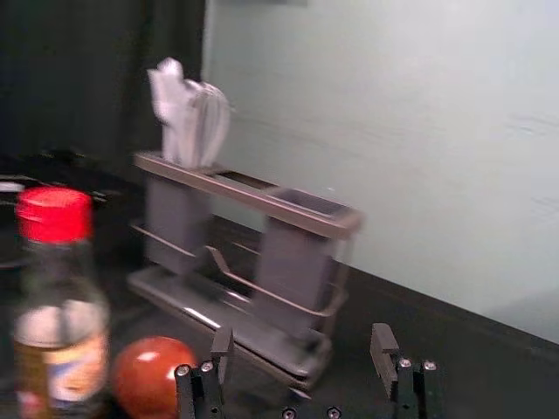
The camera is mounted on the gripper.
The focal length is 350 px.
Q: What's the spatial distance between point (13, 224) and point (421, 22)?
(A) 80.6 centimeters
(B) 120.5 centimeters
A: (A) 80.6 centimeters
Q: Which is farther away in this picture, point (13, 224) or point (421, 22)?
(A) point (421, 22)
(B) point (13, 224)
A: (A) point (421, 22)
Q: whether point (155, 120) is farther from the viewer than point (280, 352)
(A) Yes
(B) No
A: (A) Yes
